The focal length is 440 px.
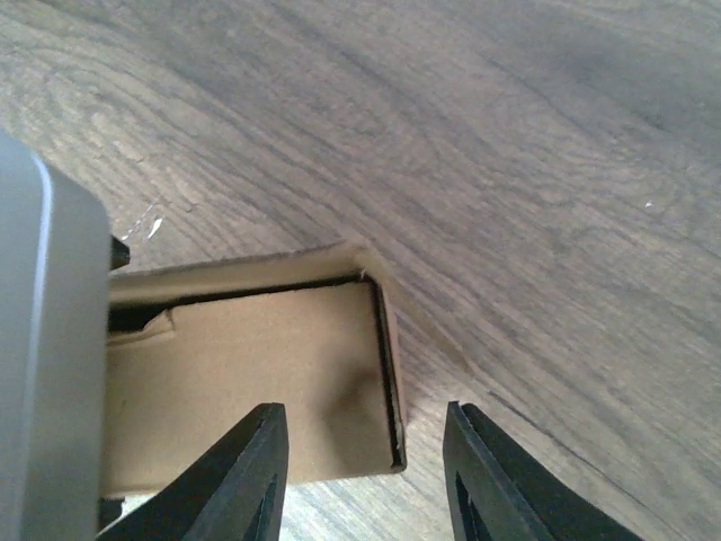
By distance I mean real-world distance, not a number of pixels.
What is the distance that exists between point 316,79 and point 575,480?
0.24 meters

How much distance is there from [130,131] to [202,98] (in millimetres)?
46

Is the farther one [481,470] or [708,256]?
[708,256]

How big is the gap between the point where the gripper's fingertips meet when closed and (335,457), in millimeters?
21

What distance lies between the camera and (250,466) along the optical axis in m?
0.07

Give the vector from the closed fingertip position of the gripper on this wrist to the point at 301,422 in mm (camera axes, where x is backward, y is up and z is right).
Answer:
(-17, -4, -16)

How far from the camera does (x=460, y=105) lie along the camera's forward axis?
0.759ft

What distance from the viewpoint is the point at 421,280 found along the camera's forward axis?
21.2cm

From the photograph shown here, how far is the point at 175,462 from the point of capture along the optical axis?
11.4 cm

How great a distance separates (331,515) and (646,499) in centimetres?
13.2

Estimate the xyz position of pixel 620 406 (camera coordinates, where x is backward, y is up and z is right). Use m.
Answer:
(-0.190, -0.059, 0.114)

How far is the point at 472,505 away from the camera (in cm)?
8.0

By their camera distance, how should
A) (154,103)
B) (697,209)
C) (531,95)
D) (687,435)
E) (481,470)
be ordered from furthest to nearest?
(154,103) → (531,95) → (697,209) → (687,435) → (481,470)

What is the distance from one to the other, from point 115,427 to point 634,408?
199 mm

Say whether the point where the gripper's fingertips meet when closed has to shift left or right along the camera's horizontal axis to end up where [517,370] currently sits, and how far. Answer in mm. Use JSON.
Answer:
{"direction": "right", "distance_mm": 70}

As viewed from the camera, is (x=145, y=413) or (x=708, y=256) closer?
(x=145, y=413)

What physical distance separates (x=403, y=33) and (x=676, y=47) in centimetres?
14.2

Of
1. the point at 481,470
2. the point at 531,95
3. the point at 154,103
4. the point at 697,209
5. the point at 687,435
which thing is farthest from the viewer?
the point at 154,103

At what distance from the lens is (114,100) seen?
25.7 cm

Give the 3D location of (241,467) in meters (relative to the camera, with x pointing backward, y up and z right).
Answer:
(-0.067, -0.030, -0.018)

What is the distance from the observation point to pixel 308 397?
0.371 ft

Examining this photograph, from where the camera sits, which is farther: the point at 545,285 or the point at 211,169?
the point at 211,169

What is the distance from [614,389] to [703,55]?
0.579 feet

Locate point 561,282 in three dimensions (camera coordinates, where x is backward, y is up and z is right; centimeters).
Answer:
(-20.5, -0.6, 9.5)

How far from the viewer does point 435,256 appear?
0.703ft

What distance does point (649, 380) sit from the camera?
0.19 metres

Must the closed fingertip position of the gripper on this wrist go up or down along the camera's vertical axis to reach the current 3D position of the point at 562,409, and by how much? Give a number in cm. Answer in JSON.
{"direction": "down", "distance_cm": 2.7}
